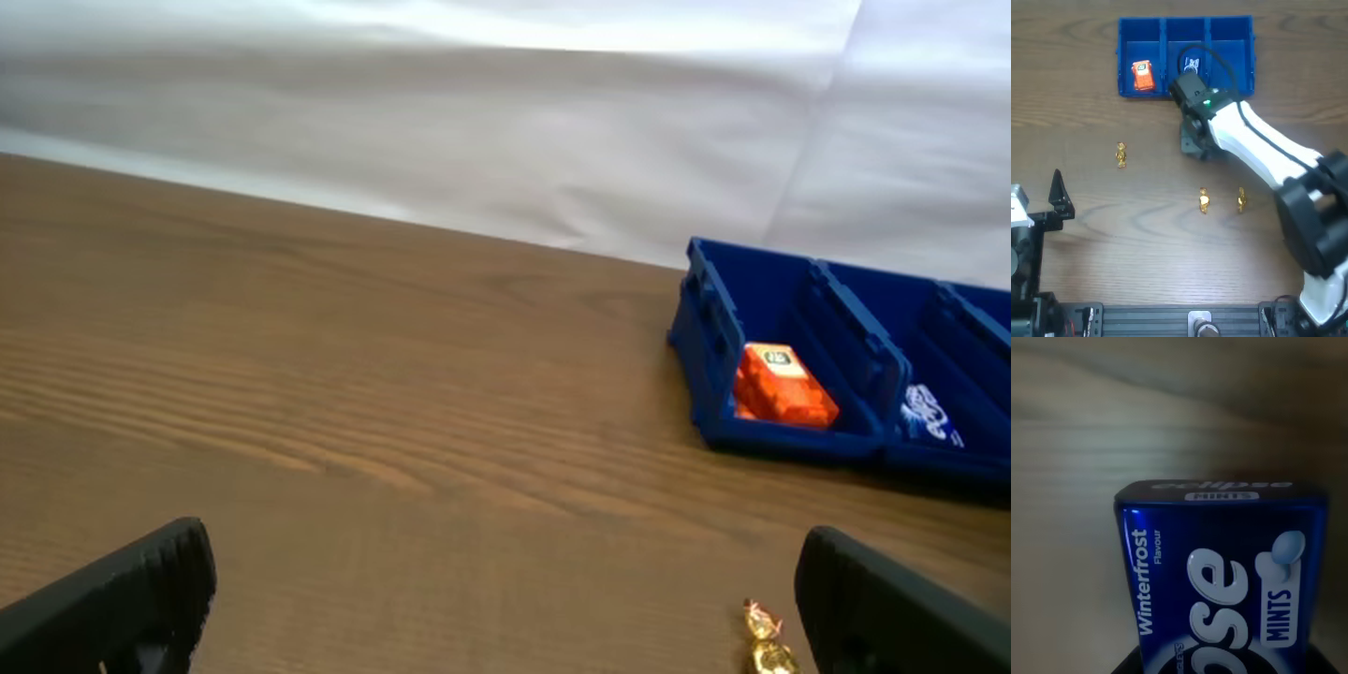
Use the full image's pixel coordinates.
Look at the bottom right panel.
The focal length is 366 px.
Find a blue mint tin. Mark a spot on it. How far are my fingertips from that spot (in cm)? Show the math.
Where the fingertips would meet: pixel (1233, 648), depth ≈ 9.9 cm
Blue mint tin: pixel (1225, 610), depth ≈ 6.5 cm
Ahead = object depth - fingertip depth = 6.5 - 9.9 = -3.4 cm
Right of the fingertips ≈ -0.2 cm
Down from the fingertips ≈ -1.7 cm
Straight-line distance = √(ahead² + right² + down²) = √((-3.4)² + (-0.2)² + (-1.7)²) = 3.8 cm
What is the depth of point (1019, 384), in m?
0.12
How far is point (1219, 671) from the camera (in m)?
0.07
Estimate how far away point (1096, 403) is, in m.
0.13
